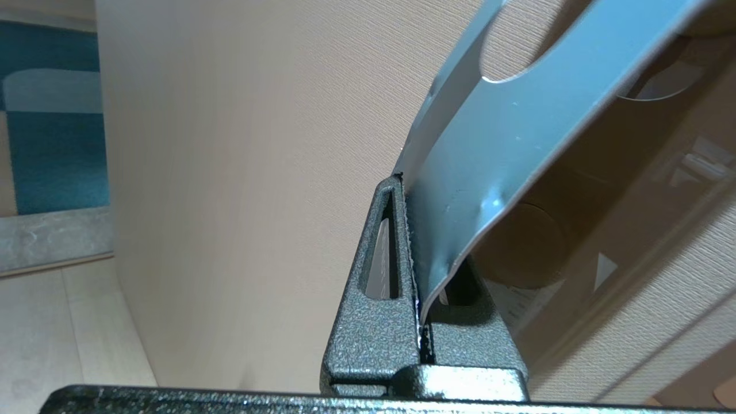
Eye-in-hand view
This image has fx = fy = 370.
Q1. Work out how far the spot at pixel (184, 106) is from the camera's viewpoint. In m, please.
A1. 0.441

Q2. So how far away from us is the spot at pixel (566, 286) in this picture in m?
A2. 0.150

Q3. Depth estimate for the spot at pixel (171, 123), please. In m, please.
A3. 0.491

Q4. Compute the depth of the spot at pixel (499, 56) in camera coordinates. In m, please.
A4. 0.150

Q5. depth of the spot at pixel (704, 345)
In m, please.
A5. 0.131

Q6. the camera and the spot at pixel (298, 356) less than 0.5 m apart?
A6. Yep

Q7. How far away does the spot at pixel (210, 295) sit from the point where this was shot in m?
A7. 0.485

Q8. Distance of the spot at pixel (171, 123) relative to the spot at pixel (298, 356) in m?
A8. 0.356

